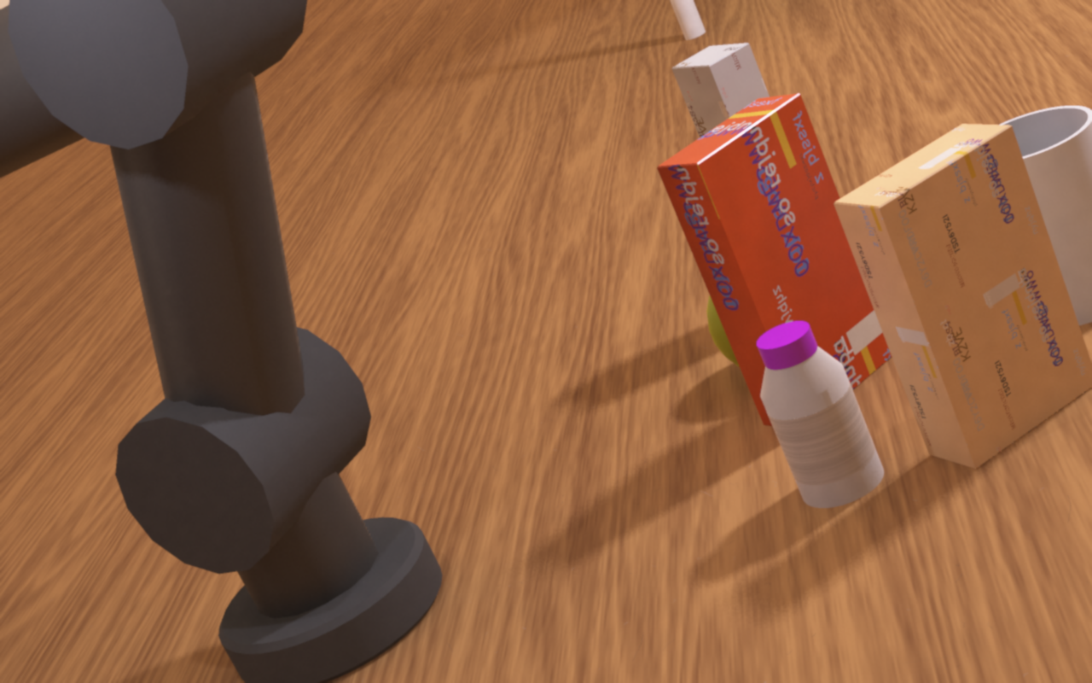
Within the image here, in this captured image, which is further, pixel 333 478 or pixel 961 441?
pixel 333 478

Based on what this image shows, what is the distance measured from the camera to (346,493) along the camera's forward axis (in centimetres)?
99.3

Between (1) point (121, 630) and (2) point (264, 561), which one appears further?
(1) point (121, 630)

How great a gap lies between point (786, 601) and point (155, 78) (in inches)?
15.96

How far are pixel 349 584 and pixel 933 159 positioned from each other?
41.4 centimetres

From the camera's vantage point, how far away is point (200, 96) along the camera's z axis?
81.4 cm

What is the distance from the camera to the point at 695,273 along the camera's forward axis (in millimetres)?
1336

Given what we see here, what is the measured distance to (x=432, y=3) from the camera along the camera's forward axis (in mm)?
3629

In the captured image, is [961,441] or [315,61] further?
[315,61]

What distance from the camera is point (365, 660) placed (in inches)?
37.72

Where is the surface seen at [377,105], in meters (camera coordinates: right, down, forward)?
(-0.277, -0.387, 2.718)

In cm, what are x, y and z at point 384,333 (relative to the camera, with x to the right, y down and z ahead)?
(-15.1, -0.8, 154.3)

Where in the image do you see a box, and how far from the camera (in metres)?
[773, 238], 0.979 metres

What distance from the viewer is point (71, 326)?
2146 mm

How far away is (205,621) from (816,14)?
119.4 cm

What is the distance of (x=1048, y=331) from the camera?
0.88 meters

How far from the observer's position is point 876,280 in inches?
33.98

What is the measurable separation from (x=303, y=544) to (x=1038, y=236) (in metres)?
0.45
